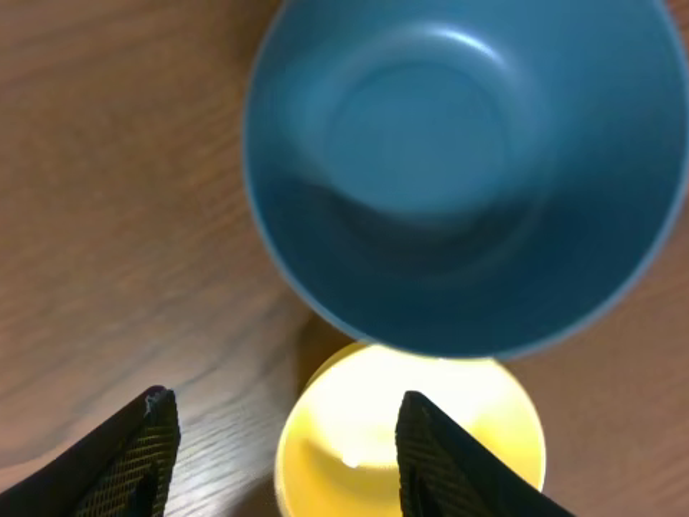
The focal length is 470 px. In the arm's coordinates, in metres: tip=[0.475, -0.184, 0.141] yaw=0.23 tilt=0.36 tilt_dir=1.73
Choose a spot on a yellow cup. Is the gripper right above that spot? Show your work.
Yellow cup: at (335, 476)
Spot straight below the gripper: (275, 304)
Error right in the image ≈ 0.032 m
Error up in the image ≈ -0.092 m
Image right, in the arm's axes = (cos(yaw), sin(yaw)) = (cos(0.23), sin(0.23)) = (0.974, 0.228)
Image up, in the arm's axes = (-sin(yaw), cos(yaw)) = (-0.228, 0.974)
Move = error right × image right + error up × image up = 0.032 × (0.974, 0.228) + (-0.092) × (-0.228, 0.974) = (0.052, -0.082) m
New position = tip + move = (0.475, -0.184) + (0.052, -0.082) = (0.527, -0.266) m
Distance to move = √(0.052² + (-0.082)²) = 0.097 m
Lined up (within 0.02 m)? 0.097 ≥ 0.02, so no
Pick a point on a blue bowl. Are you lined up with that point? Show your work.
Blue bowl: at (468, 127)
Spot straight below the gripper: (275, 304)
Error right in the image ≈ 0.095 m
Error up in the image ≈ 0.091 m
Image right, in the arm's axes = (cos(yaw), sin(yaw)) = (cos(0.23), sin(0.23)) = (0.974, 0.228)
Image up, in the arm's axes = (-sin(yaw), cos(yaw)) = (-0.228, 0.974)
Move = error right × image right + error up × image up = 0.095 × (0.974, 0.228) + 0.091 × (-0.228, 0.974) = (0.072, 0.110) m
New position = tip + move = (0.475, -0.184) + (0.072, 0.110) = (0.547, -0.074) m
Distance to move = √(0.072² + 0.110²) = 0.131 m
Lined up (within 0.02 m)? 0.131 ≥ 0.02, so no
